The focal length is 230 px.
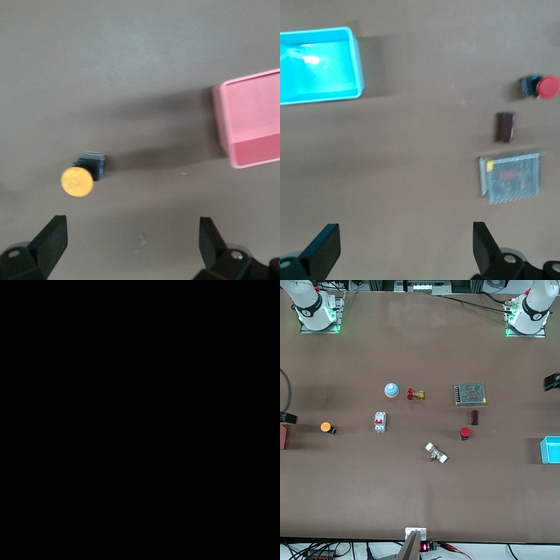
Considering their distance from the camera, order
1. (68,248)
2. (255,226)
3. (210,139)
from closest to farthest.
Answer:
(210,139) → (255,226) → (68,248)

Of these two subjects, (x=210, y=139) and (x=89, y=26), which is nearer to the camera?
(x=89, y=26)

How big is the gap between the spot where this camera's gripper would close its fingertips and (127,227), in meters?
0.241

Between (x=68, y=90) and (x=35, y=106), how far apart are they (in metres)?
0.055

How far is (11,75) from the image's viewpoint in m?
0.328

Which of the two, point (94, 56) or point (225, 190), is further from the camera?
point (225, 190)

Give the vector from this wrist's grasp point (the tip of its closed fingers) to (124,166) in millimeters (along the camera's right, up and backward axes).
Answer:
(-21, 18, -194)

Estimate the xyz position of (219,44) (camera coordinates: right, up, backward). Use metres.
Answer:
(0.108, 0.131, -0.303)

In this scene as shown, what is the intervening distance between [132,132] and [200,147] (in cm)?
10.6

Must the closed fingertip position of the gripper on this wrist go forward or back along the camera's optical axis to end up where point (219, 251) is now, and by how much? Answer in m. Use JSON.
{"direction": "back", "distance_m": 0.053}

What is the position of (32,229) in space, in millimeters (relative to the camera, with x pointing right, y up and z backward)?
(-185, -156, -397)

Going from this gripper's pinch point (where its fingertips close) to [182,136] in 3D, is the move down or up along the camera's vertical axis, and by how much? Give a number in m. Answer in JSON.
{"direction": "up", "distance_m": 0.065}

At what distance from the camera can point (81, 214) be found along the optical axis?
15.13 inches

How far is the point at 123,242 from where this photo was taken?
396 mm

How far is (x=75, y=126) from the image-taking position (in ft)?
1.129

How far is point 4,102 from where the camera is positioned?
33.9cm

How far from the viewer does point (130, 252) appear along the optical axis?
40.2cm

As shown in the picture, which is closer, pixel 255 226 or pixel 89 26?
pixel 89 26

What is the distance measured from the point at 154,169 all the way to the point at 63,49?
0.718 feet

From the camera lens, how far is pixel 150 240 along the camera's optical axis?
1.288 ft

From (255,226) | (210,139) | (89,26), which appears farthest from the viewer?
(255,226)

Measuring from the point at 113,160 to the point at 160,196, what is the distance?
98 millimetres

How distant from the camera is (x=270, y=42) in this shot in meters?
0.299

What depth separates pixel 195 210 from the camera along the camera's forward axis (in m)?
0.373

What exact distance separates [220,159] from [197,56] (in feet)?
0.521

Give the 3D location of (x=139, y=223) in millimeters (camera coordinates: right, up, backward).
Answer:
(0, -142, -384)

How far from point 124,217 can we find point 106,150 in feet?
0.399
